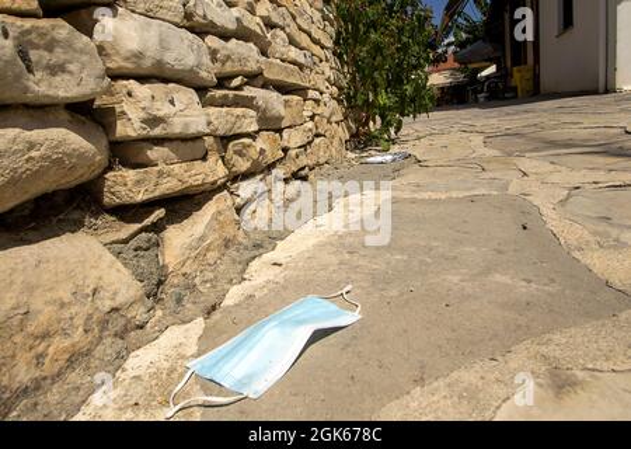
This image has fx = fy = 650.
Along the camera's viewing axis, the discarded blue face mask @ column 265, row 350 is 60 cm out.
